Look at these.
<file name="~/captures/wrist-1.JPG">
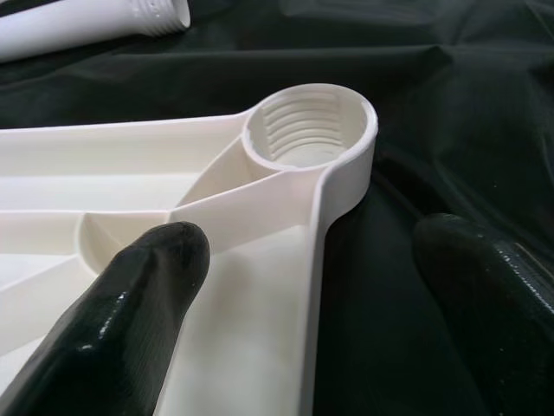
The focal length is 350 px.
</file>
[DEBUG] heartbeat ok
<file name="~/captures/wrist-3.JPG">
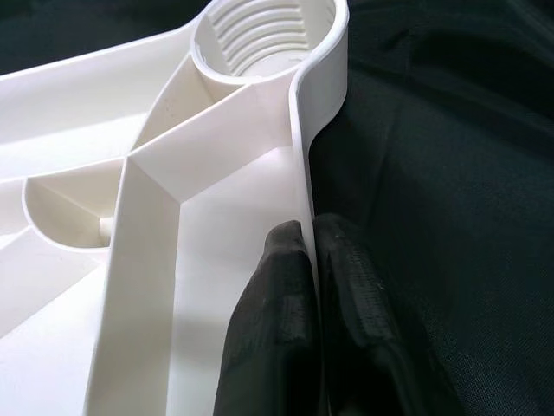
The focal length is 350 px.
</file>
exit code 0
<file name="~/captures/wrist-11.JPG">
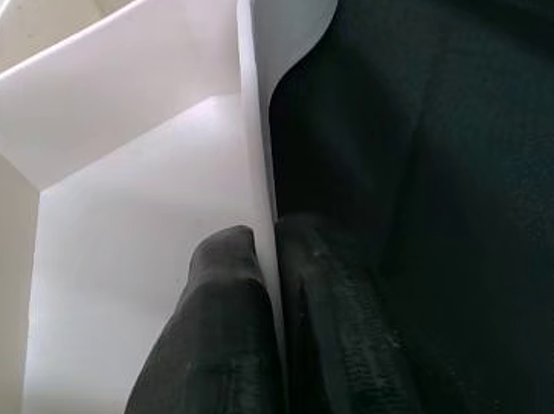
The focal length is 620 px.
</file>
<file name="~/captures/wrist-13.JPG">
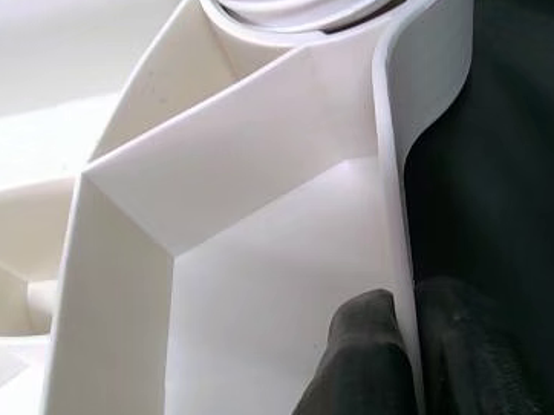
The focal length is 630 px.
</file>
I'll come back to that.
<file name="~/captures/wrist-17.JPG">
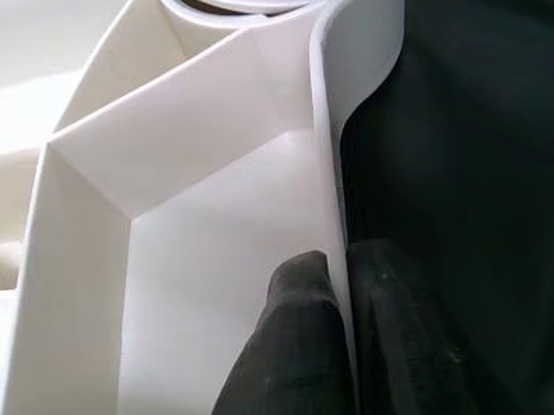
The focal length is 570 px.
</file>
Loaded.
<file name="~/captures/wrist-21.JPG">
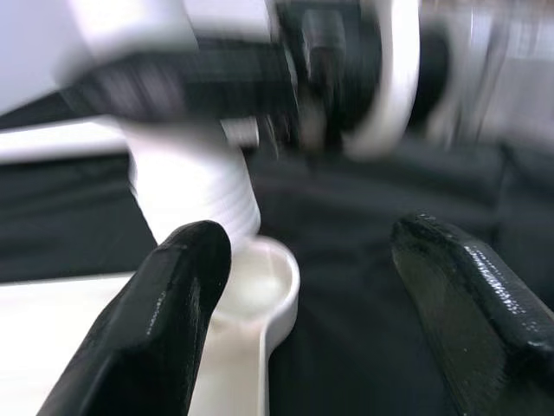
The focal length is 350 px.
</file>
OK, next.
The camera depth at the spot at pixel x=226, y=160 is 12.4 cm.
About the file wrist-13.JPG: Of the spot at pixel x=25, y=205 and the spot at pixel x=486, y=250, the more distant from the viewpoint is the spot at pixel x=25, y=205.
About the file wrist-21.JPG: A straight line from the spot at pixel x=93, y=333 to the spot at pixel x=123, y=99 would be 6.0 cm long.
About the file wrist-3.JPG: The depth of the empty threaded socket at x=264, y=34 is 15.2 cm.
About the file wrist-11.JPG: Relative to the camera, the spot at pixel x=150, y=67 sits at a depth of 13.3 cm.
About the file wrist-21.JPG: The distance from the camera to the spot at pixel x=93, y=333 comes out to 5.8 cm.
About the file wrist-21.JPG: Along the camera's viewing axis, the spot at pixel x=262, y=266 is 18.0 cm out.
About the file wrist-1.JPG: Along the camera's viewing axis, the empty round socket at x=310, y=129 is 15.3 cm out.
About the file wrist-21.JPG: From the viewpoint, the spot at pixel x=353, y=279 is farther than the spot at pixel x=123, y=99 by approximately 10.3 cm.
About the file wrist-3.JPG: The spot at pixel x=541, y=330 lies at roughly 9.0 cm from the camera.
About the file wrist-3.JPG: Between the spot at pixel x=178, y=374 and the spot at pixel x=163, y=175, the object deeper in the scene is the spot at pixel x=163, y=175.
